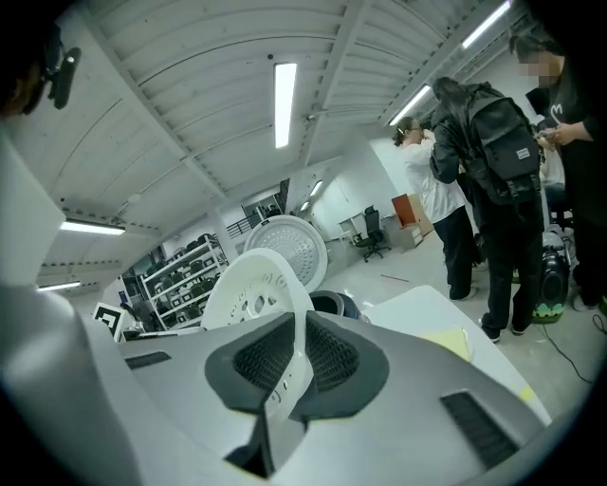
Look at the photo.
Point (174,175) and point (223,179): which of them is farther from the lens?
point (223,179)
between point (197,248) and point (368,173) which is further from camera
point (368,173)
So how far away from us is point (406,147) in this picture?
2.8 ft
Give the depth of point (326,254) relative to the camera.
1.3 ft
